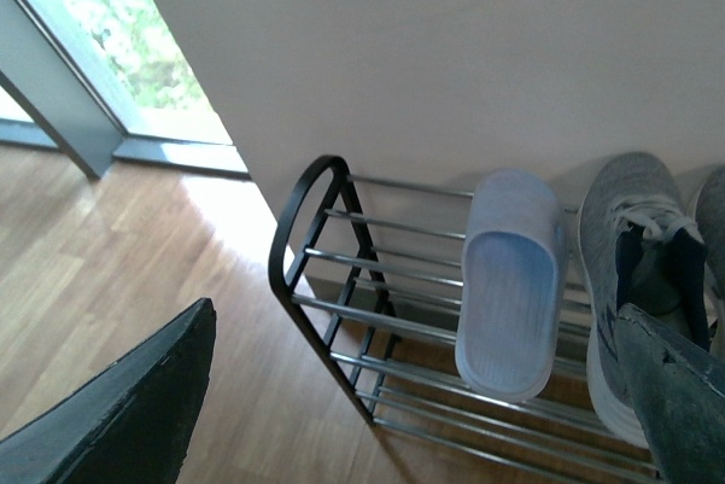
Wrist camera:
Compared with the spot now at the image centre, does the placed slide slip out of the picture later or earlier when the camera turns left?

Earlier

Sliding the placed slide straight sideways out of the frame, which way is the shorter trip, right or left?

Right

